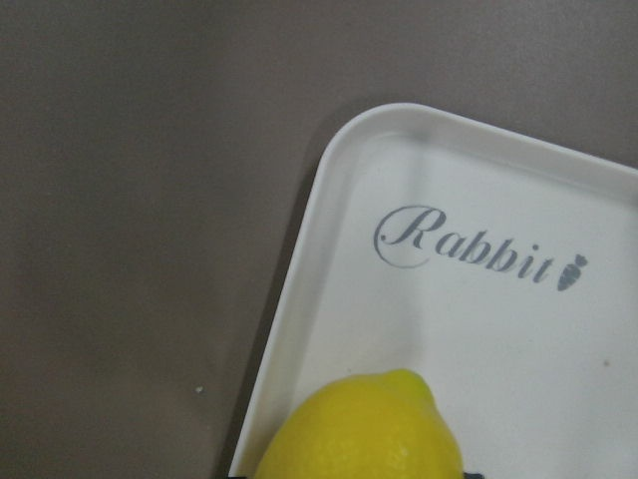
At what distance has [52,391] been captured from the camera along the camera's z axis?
184 mm

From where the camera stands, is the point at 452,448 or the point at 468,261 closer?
the point at 452,448

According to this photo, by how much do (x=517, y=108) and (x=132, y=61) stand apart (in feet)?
0.532

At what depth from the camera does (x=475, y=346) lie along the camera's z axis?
0.190 metres

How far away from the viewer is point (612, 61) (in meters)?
0.199

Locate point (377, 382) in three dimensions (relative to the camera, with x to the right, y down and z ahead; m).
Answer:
(0.018, 0.044, 0.147)

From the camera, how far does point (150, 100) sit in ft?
0.624

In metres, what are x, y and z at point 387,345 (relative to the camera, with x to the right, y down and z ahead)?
(0.028, 0.042, 0.188)

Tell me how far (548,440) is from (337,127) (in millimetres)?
156

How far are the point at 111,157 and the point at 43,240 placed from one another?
4.3 cm

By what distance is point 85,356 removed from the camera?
186mm

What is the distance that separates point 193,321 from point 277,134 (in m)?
0.084

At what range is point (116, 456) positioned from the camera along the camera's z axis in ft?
0.605

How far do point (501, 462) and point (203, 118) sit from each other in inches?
7.34

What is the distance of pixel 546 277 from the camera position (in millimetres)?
193

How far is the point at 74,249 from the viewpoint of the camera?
187mm

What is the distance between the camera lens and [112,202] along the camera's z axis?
188 millimetres

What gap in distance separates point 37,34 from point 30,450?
16.8cm

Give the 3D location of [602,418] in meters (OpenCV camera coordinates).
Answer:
(0.117, 0.073, 0.191)

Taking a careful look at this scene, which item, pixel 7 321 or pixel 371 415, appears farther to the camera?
pixel 7 321

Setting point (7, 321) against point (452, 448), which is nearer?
point (452, 448)
